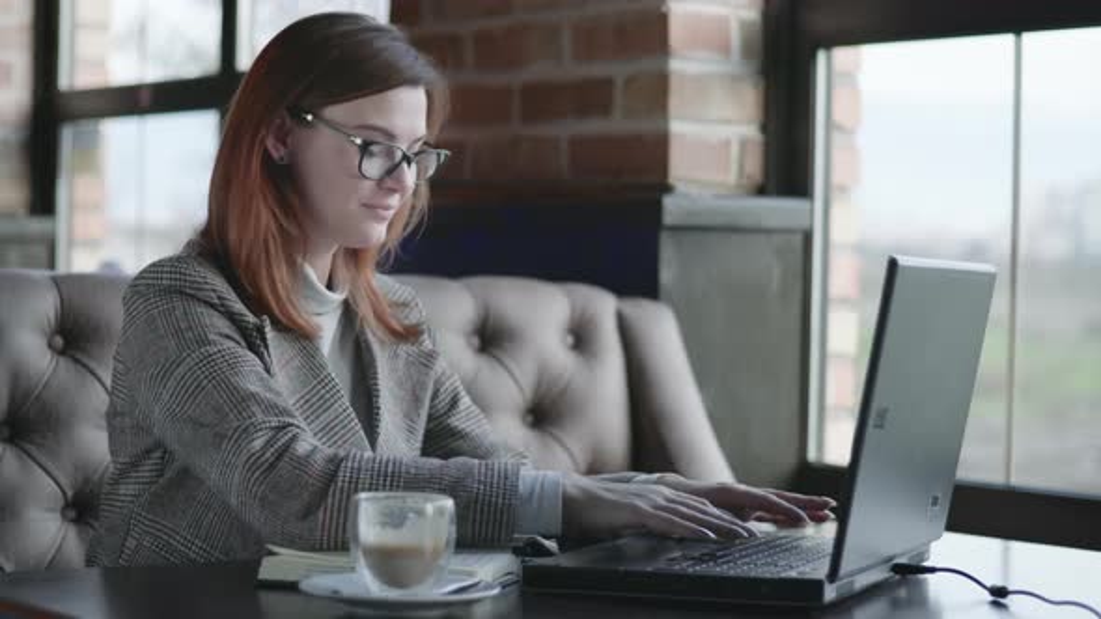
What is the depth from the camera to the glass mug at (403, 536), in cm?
205.2
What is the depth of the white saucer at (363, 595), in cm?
207.0
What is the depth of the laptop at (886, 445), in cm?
218.7
